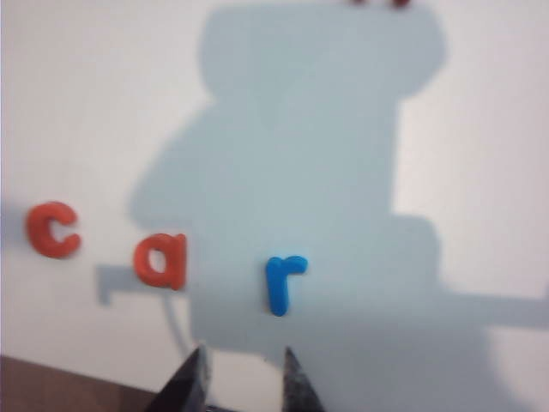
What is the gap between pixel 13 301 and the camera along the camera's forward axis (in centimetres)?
18.1

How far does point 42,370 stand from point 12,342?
0.77 inches

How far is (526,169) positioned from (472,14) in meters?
0.054

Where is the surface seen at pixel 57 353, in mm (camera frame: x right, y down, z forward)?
(-104, 69, 183)

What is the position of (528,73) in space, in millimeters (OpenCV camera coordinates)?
(81, -43, 127)

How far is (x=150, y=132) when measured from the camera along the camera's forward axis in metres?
0.152

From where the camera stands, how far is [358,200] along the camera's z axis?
14.5cm

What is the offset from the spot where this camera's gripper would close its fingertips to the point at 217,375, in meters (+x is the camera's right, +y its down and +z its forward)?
(-0.018, 0.037, 0.075)

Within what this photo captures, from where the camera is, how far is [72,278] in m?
0.172

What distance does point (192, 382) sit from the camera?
8.3 cm

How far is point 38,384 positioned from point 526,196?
228 millimetres

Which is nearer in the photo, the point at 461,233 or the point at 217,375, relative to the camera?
the point at 461,233

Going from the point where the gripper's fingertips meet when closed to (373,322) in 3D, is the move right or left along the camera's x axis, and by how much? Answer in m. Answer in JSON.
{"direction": "right", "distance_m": 0.046}

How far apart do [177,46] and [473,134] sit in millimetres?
109

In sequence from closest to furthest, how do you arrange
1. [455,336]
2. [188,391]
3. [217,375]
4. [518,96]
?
[188,391] < [518,96] < [455,336] < [217,375]

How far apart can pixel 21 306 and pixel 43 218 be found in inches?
1.96

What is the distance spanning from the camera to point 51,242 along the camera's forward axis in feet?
0.546

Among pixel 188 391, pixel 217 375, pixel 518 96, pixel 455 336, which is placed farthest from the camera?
pixel 217 375

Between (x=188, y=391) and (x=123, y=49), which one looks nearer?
(x=188, y=391)

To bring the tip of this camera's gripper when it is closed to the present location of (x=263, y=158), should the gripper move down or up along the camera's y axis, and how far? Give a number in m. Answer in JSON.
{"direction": "up", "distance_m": 0.055}

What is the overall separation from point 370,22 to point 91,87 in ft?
0.349

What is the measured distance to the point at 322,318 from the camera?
0.516ft

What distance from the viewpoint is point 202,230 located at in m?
0.158

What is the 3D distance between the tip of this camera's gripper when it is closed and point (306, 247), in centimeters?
6.3

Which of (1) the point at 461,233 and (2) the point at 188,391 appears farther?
(1) the point at 461,233

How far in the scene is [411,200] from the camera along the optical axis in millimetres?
142

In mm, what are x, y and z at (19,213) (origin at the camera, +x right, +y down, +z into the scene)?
(-113, 4, 170)
